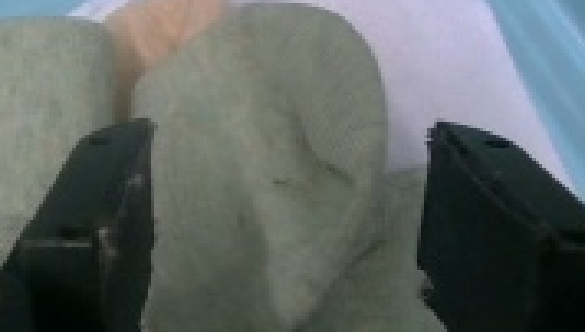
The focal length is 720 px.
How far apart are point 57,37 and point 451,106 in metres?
0.10

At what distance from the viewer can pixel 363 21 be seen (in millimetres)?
188

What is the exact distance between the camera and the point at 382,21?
188 mm

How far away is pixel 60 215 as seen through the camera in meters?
0.08

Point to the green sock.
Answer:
(248, 162)

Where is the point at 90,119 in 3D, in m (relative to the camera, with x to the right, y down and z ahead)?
(-0.040, -0.009, 0.136)

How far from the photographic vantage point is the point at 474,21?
7.66 inches

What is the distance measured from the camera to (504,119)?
18.6 centimetres

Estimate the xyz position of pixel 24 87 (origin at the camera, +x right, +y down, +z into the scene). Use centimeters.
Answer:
(-5.4, -1.6, 13.8)

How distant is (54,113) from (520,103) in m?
0.12

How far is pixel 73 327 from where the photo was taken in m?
0.07

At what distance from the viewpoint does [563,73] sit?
204mm

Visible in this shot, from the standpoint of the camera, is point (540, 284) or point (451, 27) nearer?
point (540, 284)

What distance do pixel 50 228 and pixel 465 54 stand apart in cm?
14.0

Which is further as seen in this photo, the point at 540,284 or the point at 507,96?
the point at 507,96

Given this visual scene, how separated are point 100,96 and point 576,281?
0.318ft

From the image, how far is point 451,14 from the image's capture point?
19.3cm
